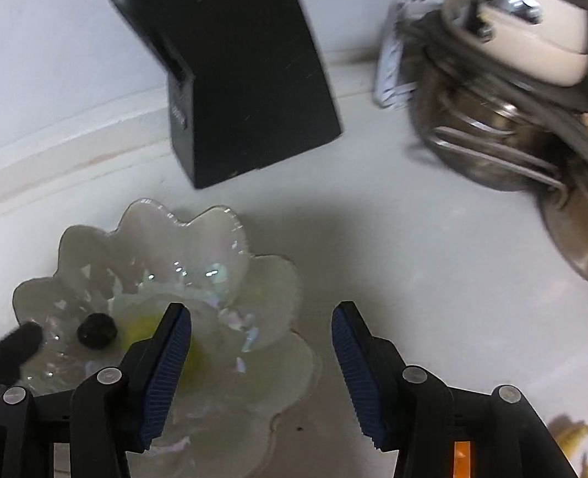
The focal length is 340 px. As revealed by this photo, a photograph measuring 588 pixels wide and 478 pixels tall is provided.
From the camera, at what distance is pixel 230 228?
8.64 inches

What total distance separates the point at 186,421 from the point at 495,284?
0.269 m

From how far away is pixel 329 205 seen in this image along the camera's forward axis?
31.4cm

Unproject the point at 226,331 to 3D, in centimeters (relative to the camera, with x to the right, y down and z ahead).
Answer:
(-4.4, 6.3, 21.9)

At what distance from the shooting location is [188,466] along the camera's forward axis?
144 mm

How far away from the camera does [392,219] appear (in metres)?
0.307

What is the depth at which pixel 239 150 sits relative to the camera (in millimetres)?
306

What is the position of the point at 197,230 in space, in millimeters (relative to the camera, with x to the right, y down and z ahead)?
(-66, -6, 227)

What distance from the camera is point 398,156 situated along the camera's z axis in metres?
0.359

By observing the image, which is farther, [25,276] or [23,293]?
[25,276]

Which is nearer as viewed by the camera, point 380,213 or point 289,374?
point 289,374

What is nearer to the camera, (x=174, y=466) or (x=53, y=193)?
(x=174, y=466)

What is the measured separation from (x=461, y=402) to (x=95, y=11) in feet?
1.238

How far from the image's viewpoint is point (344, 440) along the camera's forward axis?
0.194m

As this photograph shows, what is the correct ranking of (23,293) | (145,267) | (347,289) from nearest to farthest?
(23,293) → (145,267) → (347,289)

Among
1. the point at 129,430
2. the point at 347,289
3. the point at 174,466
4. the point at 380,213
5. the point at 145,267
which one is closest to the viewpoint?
the point at 129,430

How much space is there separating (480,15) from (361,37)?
185 millimetres

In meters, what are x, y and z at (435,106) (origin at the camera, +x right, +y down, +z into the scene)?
(0.153, -0.137, 0.320)

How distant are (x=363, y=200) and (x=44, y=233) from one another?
0.326m

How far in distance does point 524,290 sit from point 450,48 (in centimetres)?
23.9

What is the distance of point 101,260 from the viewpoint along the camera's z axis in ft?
0.724

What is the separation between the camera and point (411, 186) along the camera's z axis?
33.2 cm

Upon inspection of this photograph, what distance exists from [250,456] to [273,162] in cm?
27.5
